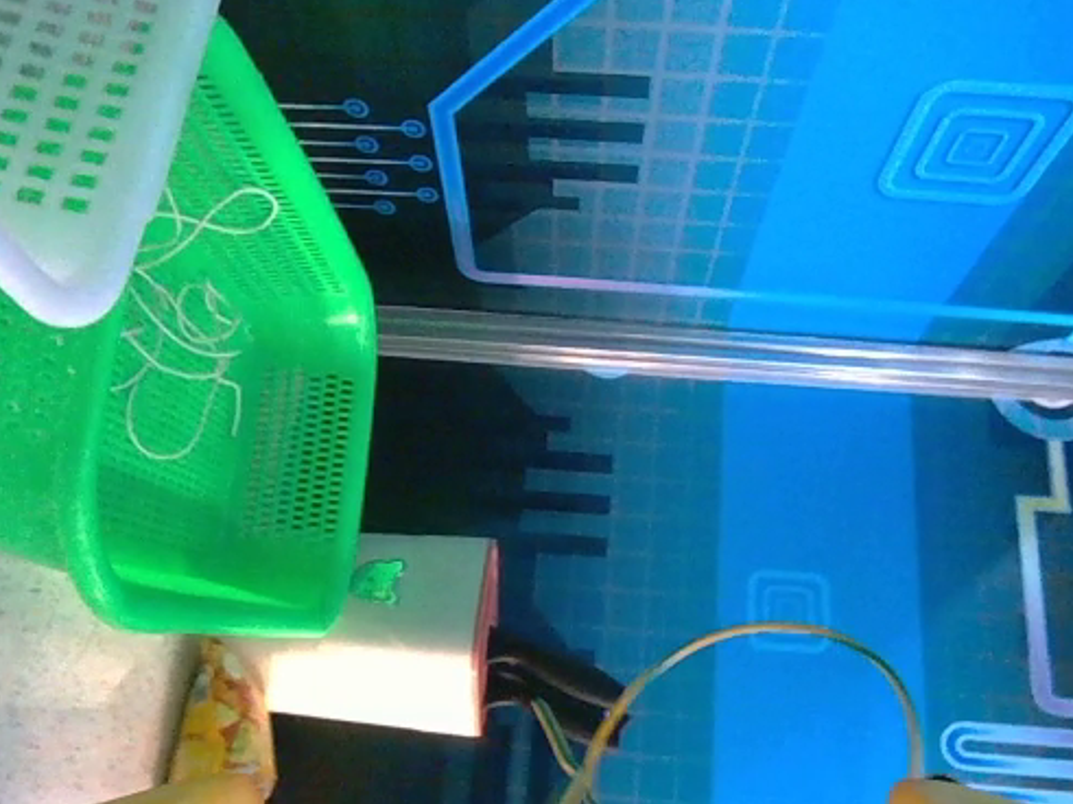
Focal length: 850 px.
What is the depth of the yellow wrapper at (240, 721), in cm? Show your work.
Real size: about 6.2 cm
Edge pixels: (187, 708), (270, 729)
Apparent size = sqrt((270 - 187)^2 + (729 - 708)^2) = 86 px
Depth = focal length * real size / apparent size = 850 * 6.2 / 86 = 61.3 cm
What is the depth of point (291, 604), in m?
0.59
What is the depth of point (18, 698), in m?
0.41
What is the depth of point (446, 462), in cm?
85.1
